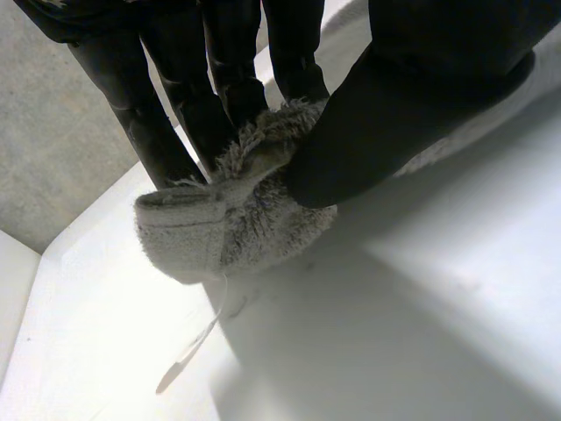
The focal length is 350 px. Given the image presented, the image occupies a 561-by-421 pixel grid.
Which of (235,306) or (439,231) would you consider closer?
(439,231)

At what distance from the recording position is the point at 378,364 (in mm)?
140

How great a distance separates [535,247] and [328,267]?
3.76 inches

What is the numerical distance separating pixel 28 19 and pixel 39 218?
1.118 ft

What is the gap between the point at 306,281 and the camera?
195 mm

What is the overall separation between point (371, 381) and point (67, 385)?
0.260 m

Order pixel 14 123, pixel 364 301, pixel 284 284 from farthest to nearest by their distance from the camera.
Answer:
pixel 14 123 > pixel 284 284 > pixel 364 301

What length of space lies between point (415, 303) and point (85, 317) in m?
0.325

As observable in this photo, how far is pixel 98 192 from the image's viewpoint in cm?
67.8

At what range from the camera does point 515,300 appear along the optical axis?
12.6 centimetres

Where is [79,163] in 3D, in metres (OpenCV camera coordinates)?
(-0.384, -0.095, 0.649)

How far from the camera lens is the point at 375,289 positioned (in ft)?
0.540

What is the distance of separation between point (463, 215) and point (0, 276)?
0.608m

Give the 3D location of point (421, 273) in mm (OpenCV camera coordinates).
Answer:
(64, 27, 156)

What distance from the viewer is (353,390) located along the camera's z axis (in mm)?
139

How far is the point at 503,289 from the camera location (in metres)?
0.131

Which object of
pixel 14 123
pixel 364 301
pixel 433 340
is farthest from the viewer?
pixel 14 123

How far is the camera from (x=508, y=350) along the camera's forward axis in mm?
117

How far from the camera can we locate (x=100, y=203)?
2.080 feet

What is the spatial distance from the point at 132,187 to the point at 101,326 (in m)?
0.318

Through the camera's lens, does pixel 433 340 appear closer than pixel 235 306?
Yes

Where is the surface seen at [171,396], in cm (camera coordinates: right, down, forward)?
(-6.4, 10.6, 19.8)

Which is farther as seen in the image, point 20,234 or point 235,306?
point 20,234
